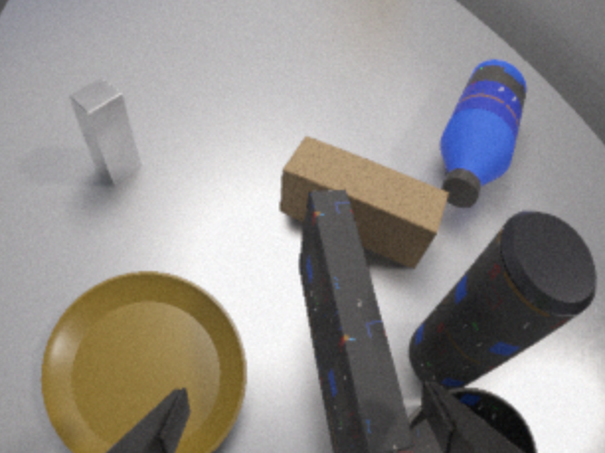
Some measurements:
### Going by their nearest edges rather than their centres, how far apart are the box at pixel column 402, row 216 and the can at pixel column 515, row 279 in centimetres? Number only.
4

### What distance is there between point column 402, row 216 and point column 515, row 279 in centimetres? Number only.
12

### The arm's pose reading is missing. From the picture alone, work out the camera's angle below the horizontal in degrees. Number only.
54

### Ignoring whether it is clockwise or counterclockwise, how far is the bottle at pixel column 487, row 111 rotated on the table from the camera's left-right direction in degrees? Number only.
60

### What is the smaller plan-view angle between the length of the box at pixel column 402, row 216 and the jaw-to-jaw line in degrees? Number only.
25

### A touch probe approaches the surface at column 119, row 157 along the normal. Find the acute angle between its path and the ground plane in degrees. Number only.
0

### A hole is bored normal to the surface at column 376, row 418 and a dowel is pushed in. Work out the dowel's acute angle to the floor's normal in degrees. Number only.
0

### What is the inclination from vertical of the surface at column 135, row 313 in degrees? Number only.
89

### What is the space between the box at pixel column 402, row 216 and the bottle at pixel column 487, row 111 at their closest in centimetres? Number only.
2

